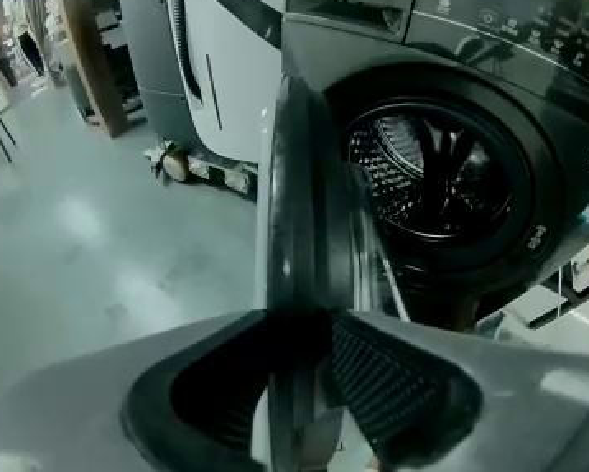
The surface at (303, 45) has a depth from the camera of 0.305 meters.
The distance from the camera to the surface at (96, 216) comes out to 0.909 meters.
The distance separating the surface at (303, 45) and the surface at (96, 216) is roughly 1.082 meters.
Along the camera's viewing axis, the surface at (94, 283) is 0.756 meters out.
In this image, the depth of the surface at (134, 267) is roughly 0.800 meters.
